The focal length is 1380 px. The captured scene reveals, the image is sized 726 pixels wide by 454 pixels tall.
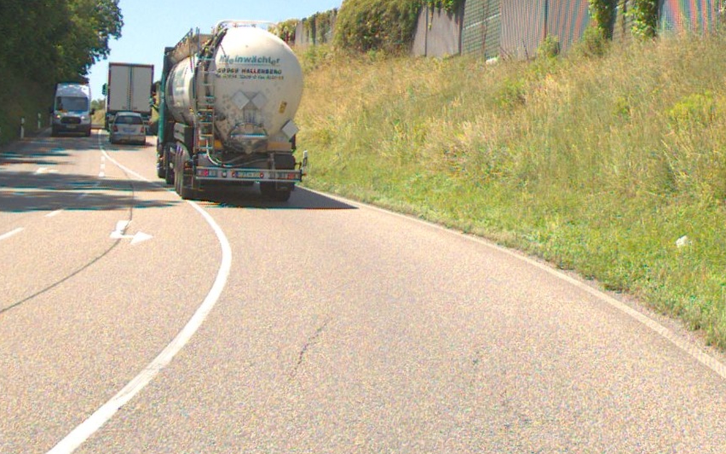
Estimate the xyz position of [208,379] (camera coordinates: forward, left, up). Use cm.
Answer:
(873, 95, -89)

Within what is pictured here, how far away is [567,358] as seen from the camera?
9568mm

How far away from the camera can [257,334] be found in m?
10.6

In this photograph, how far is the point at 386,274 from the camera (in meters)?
15.5

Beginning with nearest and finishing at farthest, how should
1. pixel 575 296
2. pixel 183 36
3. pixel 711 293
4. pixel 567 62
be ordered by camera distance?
1. pixel 711 293
2. pixel 575 296
3. pixel 183 36
4. pixel 567 62

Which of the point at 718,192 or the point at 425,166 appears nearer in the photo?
the point at 718,192

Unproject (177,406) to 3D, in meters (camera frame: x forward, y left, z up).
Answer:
(7.77, 1.00, -0.93)

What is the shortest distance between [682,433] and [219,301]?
6477 millimetres

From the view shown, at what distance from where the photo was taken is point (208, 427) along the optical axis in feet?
23.9

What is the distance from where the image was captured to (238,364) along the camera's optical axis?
9.30 metres

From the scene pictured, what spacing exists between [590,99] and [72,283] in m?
18.2

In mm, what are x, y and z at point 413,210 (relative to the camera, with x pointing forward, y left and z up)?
(28483, -1059, 325)

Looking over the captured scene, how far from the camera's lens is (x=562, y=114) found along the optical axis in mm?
31021

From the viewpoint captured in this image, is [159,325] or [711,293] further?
[711,293]

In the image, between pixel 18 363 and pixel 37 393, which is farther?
pixel 18 363

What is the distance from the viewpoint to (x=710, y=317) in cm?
1102

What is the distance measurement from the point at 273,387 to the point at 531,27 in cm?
3998

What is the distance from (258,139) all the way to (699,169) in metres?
12.7

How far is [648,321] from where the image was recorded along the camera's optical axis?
1149cm

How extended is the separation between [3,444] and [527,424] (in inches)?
104

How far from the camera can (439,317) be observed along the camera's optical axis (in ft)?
38.6

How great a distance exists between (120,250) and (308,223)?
6.29 m

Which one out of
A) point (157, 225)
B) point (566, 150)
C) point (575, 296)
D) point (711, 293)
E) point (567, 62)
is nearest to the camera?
point (711, 293)
